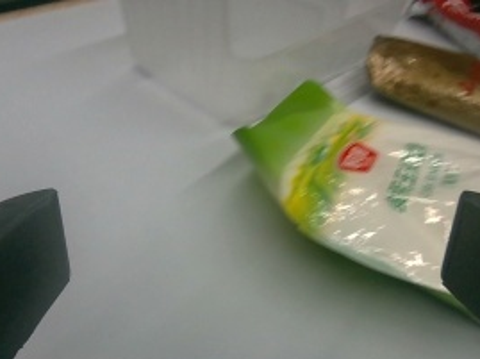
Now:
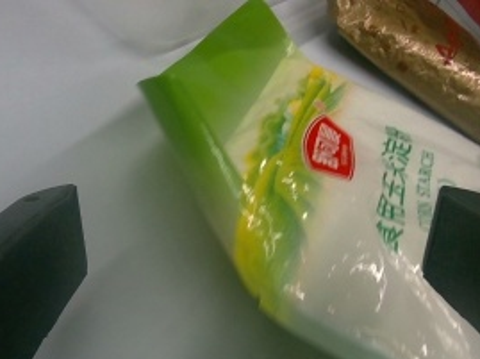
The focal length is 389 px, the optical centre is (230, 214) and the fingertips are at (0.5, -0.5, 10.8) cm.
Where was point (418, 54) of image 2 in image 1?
[441, 92]
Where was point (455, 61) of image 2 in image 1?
[478, 91]
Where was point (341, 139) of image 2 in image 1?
[368, 153]
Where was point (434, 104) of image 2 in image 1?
[467, 126]
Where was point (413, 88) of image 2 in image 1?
[445, 117]
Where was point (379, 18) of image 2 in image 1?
[406, 74]
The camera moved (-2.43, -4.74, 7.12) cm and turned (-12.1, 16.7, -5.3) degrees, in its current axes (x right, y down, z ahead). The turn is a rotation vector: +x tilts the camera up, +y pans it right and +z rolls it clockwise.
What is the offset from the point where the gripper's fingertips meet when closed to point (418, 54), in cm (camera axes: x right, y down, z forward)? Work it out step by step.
Same point in image 1: (441, 92)
Lens distortion: small
Corrected for the turn = (441, 92) rotated by (12.1, -16.7, 5.3) degrees = (335, 29)
Parallax in x = 335 - 418 = -83 px
Pixels from centre = 335 - 230 = 105 px
Depth = (focal length · move right - pixels from centre · move ahead) / parallax = (389 · (-2.43) - 105 · 7.12) / (-83) = (-945.27 - 747.6) / (-83) = -1692.87 / (-83) = 20.4 cm
Right of the camera ≈ 10.0 cm
Down from the camera ≈ -8.5 cm
Offset = (right, down, depth) - fingertips = (10.0, -8.5, 20.4) - (0.5, -0.5, 10.8) = (9.5, -8.0, 9.6) cm
Would closing now pinch that exact spot? no
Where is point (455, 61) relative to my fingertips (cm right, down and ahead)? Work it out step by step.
Same point in image 1: (478, 91)
Lens distortion: small
Corrected for the turn = (478, 91) rotated by (12.1, -16.7, 5.3) degrees = (366, 35)
Parallax in x = 366 - 455 = -89 px
Pixels from centre = 366 - 230 = 136 px
Depth = (focal length · move right - pixels from centre · move ahead) / parallax = (389 · (-2.43) - 136 · 7.12) / (-89) = (-945.27 - 968.32) / (-89) = -1913.59 / (-89) = 21.5 cm
Right of the camera ≈ 12.6 cm
Down from the camera ≈ -8.6 cm
Offset = (right, down, depth) - fingertips = (12.6, -8.6, 21.5) - (0.5, -0.5, 10.8) = (12.1, -8.1, 10.7) cm
Would closing now pinch that exact spot? no
